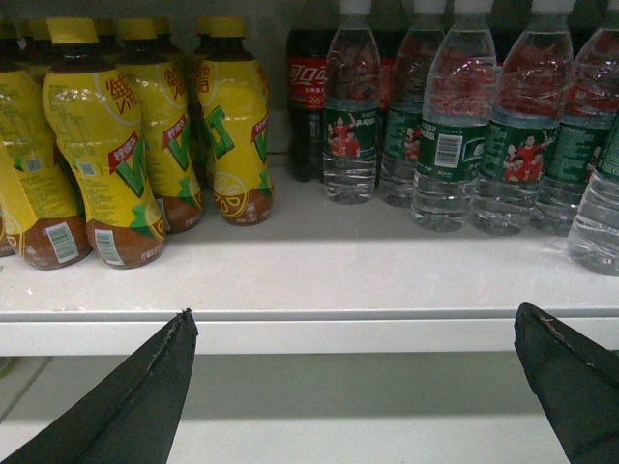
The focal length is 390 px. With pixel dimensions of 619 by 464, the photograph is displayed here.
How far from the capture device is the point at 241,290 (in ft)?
1.11

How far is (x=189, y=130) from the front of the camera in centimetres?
39.0

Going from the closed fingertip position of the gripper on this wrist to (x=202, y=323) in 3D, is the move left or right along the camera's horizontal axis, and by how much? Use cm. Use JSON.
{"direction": "left", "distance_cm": 10.1}

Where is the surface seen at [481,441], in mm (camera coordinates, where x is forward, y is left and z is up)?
(484, -204, -247)

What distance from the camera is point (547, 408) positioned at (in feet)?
0.29

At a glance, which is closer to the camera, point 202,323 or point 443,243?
point 202,323

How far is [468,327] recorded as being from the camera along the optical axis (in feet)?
1.03

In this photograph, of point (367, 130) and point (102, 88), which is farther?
point (367, 130)

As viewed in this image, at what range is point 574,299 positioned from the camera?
325 millimetres

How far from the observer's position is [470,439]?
486 millimetres

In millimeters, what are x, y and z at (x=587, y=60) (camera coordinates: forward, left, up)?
(337, -237, 163)

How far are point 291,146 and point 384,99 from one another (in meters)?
0.15

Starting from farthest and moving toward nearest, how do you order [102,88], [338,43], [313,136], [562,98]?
[313,136], [338,43], [562,98], [102,88]

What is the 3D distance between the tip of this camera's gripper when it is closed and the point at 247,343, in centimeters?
23.2

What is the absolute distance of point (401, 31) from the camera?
16.66 inches

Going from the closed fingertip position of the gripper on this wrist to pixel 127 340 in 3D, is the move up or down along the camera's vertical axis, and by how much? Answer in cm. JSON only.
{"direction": "down", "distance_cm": 5.5}

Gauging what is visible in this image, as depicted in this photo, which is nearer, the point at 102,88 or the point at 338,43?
the point at 102,88

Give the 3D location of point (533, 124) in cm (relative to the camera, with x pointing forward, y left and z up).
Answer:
(34.8, -19.5, 10.9)

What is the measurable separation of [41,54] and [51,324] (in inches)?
8.93

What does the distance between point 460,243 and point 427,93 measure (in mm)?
154

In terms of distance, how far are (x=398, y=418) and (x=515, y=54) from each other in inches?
17.30

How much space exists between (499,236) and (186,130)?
0.34m

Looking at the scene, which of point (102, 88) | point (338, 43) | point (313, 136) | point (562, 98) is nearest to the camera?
point (102, 88)

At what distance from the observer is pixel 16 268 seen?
14.22 inches

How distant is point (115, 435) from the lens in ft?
0.21

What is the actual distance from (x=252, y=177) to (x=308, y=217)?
8.5 centimetres

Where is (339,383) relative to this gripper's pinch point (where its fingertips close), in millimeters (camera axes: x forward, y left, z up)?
(458, -22, -177)
